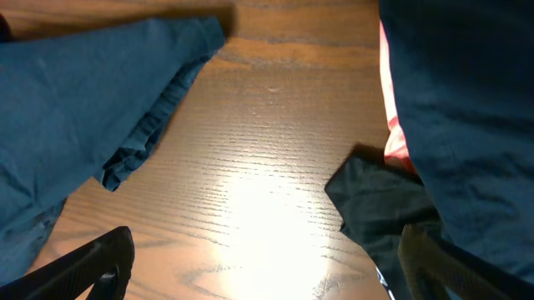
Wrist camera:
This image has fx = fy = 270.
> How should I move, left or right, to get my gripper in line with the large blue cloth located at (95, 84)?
Pretty sure it's left.
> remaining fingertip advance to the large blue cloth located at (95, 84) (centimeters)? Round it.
That'd be 16 cm.
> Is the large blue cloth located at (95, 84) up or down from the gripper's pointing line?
It's up in the gripper's frame.
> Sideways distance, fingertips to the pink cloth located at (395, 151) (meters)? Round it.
0.10 m right, approximately.
